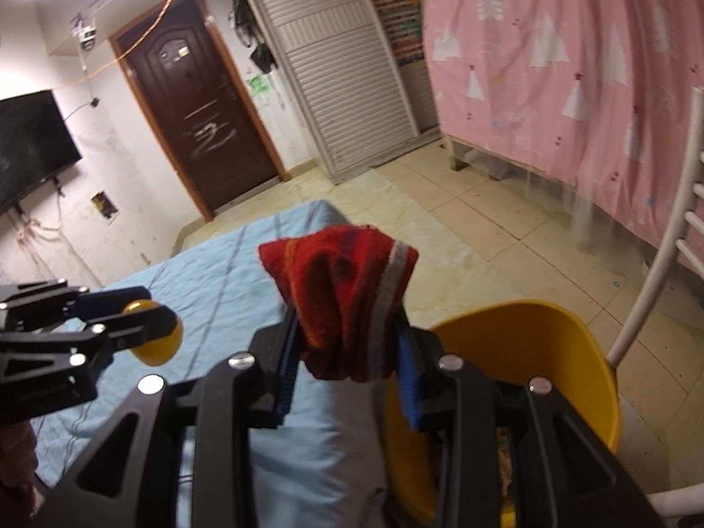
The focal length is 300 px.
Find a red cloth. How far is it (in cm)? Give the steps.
Position in the image: (343, 277)
Endpoints: (331, 226), (371, 380)
Span in the image = √((371 − 331)² + (380 − 226)²) = 159 px
Real span ≈ 6.0 cm
Depth = focal length × real span / span in the image = 300 × 6.0 / 159 = 11.3 cm
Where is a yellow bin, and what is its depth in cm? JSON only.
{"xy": [516, 342], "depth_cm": 29.4}
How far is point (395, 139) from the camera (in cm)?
217.5
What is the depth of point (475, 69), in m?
1.16
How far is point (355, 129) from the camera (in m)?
2.05
